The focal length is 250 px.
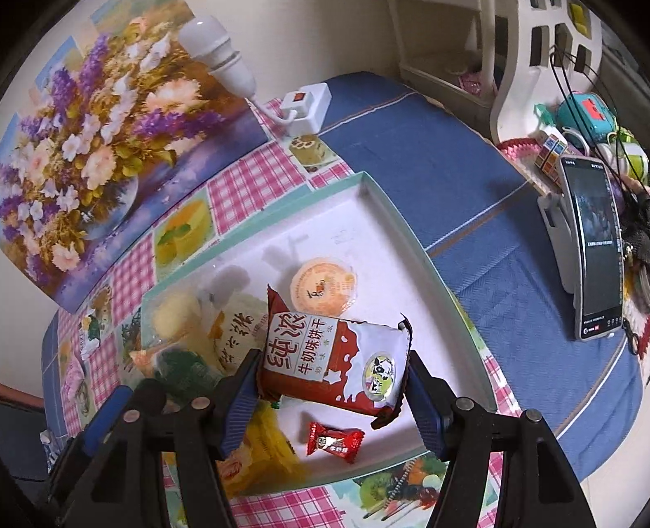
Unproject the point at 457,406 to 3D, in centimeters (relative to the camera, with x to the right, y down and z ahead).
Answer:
(4.5, 4.7, 6.8)

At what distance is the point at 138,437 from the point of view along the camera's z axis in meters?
0.05

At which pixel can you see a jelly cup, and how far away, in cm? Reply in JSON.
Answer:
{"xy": [323, 286], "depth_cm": 18.2}

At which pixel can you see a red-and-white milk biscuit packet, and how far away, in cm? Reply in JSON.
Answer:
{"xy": [334, 358], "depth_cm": 10.5}

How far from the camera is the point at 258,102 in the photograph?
0.759 feet

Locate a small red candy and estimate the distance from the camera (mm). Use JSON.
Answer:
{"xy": [334, 442], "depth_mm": 154}

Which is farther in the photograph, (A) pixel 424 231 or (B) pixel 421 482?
(A) pixel 424 231

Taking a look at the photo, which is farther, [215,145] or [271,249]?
[215,145]

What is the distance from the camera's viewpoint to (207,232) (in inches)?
11.92

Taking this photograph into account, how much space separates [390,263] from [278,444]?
17.6cm

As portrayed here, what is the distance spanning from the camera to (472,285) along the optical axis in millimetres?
192

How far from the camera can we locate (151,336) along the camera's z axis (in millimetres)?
232

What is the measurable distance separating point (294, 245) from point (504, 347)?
0.717 ft

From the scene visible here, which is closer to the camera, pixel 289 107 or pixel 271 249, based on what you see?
pixel 271 249

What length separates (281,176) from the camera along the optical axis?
0.31 m

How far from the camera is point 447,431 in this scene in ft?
0.20

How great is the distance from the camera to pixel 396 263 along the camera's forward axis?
0.22 meters

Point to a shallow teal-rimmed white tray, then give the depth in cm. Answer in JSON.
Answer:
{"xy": [391, 210], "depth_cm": 21.4}

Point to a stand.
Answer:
[559, 244]

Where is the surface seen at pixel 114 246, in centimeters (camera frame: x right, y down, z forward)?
(-38.5, -4.3, 34.6)

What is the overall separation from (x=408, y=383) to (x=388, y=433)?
0.10 metres

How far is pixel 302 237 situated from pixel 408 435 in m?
0.20
